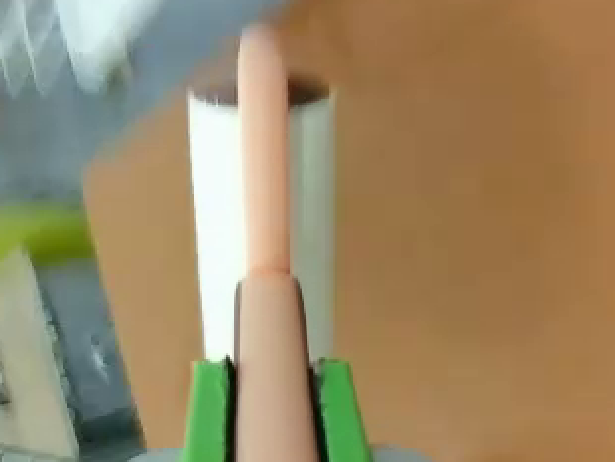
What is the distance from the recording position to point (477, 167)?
524 millimetres

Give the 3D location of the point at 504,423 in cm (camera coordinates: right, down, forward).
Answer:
(15.3, 14.8, 52.9)

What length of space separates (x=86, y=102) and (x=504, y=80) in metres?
2.788

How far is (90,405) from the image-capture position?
239.7cm

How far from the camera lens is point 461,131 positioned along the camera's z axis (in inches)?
20.89

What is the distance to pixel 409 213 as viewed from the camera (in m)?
0.585

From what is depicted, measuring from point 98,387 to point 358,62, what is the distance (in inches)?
83.07

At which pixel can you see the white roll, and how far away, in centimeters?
(221, 203), 19.3 centimeters

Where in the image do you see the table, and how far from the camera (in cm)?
(606, 185), 44.1 cm

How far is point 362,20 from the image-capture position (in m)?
0.597

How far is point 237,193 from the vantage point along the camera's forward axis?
184 millimetres

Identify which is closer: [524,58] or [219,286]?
[219,286]

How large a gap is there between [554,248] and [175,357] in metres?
0.607

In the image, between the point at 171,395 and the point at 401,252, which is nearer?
the point at 401,252

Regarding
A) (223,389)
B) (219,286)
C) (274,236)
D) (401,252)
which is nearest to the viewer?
(223,389)

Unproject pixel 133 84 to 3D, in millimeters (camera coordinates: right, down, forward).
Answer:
(-648, -552, 2615)

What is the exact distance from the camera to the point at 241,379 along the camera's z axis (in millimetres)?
148

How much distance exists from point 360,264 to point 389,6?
225 mm

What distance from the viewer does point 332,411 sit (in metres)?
0.136
